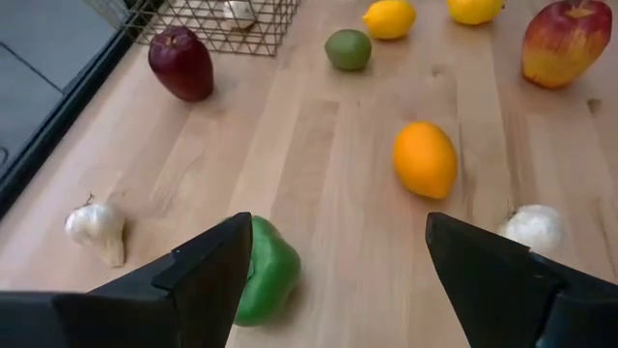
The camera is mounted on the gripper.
**Question:** Gripper yanks the green pepper at (266, 275) sideways, camera view: which way does it go, left or right?
**Answer:** right

**Question:** If you index the photo as a matrix with rows counted from the top, does the green pepper at (266, 275) sit in a later row than the lime?
**Answer:** yes

**Question:** If a sensor reports each object's distance from the lens in meters, which reading would be higher, the lime or the green pepper at (266, 275)?
**Answer:** the lime

**Question:** Is the gripper's right side, from the camera's view, the side facing the green pepper at (266, 275)?
**Answer:** no

**Question:** Using a heat-style depth colormap where near is light and far is dark, would the lime or the green pepper at (266, 275) be the lighter patch? Answer the lime or the green pepper at (266, 275).
**Answer:** the green pepper

